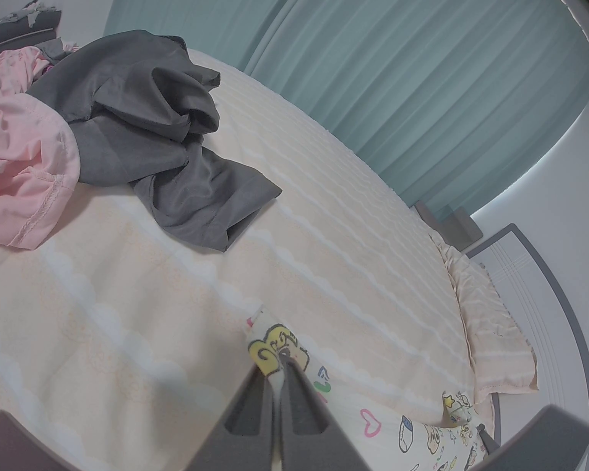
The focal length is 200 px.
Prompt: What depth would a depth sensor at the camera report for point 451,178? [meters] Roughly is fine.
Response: Roughly 1.13 metres.

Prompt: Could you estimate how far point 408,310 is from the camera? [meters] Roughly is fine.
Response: Roughly 0.31 metres.

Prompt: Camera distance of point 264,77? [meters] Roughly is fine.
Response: Roughly 1.01 metres.

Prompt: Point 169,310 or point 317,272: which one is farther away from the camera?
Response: Point 317,272.

